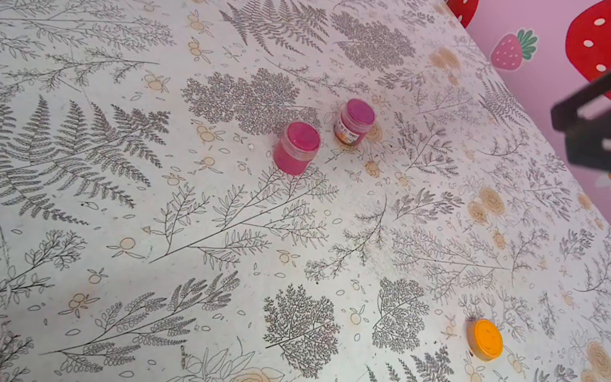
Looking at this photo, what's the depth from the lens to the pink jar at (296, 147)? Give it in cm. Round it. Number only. 33
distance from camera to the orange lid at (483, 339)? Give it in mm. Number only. 319
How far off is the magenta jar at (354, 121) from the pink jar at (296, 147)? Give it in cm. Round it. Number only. 8
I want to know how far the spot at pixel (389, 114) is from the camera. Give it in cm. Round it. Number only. 45
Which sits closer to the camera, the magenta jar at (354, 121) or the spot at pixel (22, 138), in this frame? spot at pixel (22, 138)
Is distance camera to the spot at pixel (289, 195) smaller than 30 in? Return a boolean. true
